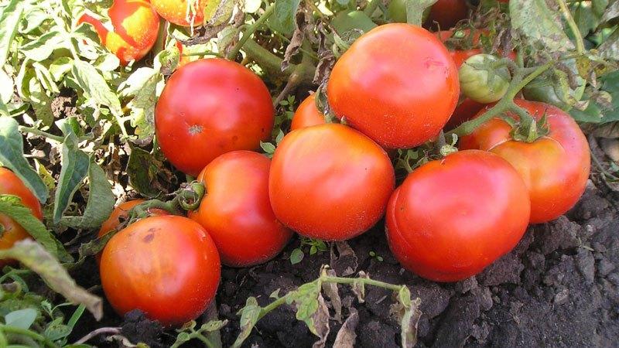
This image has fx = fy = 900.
What's the camera's distance to the unripe green tomato @ [483, 79]? approximately 20.2 in
The unripe green tomato @ [483, 79] width? approximately 1.2 in
Can the hand, opened 6 in, get around the orange-red tomato @ [457, 215]? (Y/N) Y
Work out how far the unripe green tomato @ [483, 79] is from the orange-red tomato @ [457, 215]. approximately 3.5 in
